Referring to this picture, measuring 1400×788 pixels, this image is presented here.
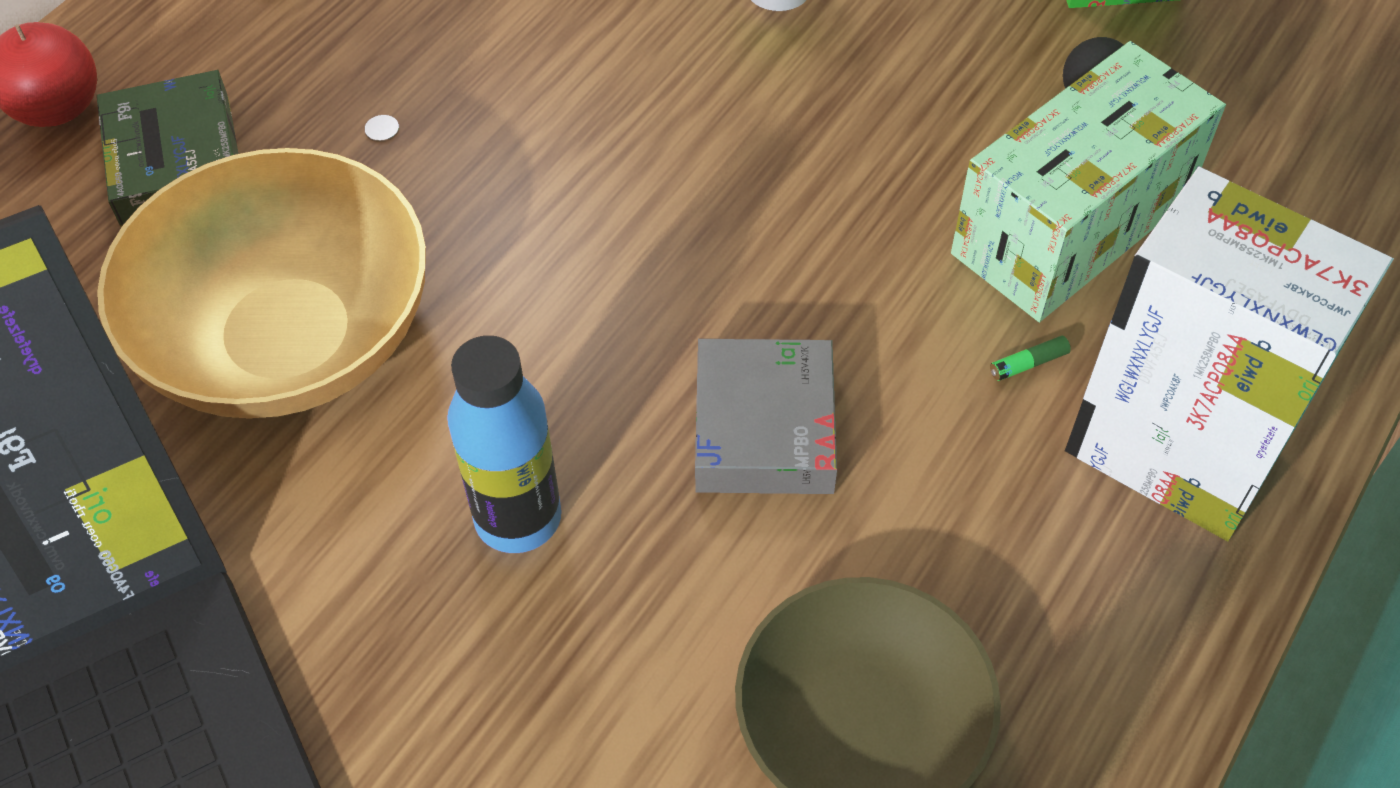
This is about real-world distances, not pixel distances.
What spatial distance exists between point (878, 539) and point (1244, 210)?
9.24 inches

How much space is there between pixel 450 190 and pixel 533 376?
144mm

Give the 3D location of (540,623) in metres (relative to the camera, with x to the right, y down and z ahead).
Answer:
(-0.077, 0.111, 0.754)

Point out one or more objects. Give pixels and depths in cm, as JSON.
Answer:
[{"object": "box", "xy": [1219, 348], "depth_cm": 68.1}]

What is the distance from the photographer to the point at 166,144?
35.29 inches

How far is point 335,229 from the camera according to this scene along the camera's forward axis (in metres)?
0.870

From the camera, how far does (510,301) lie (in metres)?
0.863

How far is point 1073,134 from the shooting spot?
82.4 centimetres

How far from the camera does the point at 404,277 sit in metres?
0.842

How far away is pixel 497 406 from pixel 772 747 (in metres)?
0.198

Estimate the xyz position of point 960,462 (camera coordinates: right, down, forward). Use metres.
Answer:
(0.135, 0.035, 0.804)

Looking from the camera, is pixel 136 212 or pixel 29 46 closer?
pixel 136 212

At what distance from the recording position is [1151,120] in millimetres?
829

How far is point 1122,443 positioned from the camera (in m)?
0.772

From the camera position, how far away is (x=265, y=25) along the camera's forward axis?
3.237 ft

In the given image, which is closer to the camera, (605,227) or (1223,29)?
(605,227)

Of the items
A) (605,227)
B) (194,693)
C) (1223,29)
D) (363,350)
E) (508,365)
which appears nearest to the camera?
(508,365)

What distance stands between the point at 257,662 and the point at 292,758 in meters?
0.052
